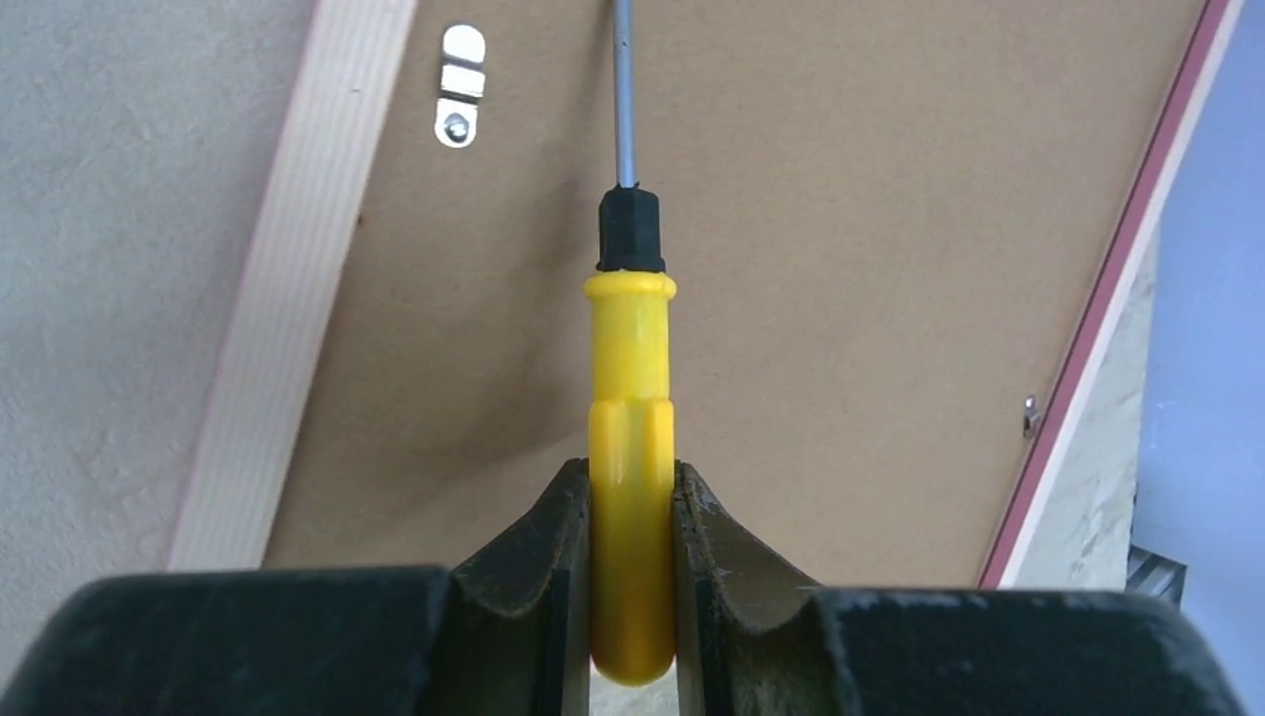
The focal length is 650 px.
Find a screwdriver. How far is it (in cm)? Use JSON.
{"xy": [630, 291], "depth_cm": 12.7}
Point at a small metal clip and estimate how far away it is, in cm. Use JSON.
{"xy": [463, 78], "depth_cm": 13.3}
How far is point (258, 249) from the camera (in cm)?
12.6
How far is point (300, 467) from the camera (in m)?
0.138
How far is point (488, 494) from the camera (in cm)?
16.1
